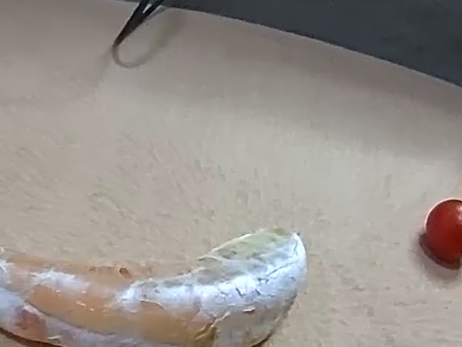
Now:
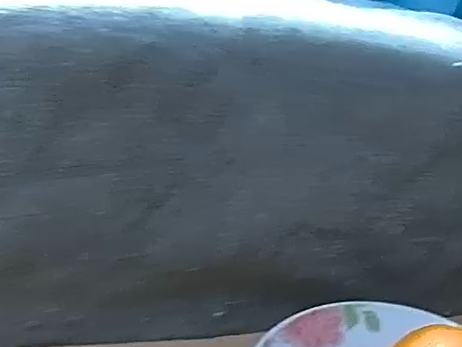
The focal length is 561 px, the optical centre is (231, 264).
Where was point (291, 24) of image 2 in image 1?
out of view
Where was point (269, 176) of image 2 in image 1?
out of view
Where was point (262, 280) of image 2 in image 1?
out of view
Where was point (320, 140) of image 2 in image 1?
out of view
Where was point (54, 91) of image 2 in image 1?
out of view
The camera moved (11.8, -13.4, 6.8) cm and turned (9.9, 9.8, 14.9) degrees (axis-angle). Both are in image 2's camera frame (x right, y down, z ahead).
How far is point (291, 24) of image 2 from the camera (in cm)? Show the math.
In image 1: out of view, so can't triangulate
Depth by eye ~ 24.1 cm
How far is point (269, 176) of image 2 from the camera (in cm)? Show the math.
In image 1: out of view, so can't triangulate
Depth by eye ~ 28.0 cm
